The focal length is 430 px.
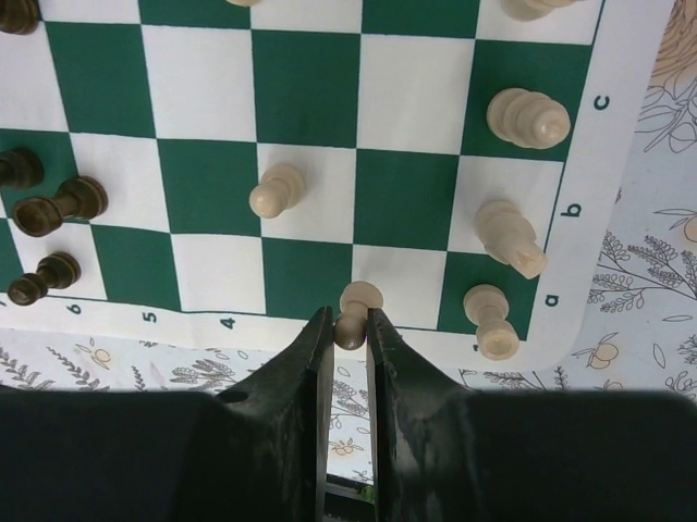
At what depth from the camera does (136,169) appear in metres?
0.17

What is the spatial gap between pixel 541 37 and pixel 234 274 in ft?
0.47

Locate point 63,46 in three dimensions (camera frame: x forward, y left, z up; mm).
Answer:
(149, 102, 78)

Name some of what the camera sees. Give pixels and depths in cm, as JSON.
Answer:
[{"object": "cream pawn", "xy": [357, 296], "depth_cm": 15.5}]

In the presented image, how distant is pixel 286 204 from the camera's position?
14.7cm

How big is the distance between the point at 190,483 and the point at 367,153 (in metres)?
0.14

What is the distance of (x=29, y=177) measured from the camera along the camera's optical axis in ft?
0.54

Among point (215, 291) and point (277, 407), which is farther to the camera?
point (215, 291)

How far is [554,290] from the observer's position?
0.558 feet

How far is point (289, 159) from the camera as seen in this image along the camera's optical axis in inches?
6.24

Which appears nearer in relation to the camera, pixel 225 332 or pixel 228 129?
pixel 228 129

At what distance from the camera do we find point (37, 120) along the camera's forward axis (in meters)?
0.16

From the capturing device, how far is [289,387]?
8.1 cm

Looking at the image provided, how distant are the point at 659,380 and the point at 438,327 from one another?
0.10 metres

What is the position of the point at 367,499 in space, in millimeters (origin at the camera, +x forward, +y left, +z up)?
(242, -8, -134)

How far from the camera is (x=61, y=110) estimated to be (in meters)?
0.16

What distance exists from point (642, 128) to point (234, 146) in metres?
0.14

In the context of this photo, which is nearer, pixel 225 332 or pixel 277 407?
pixel 277 407
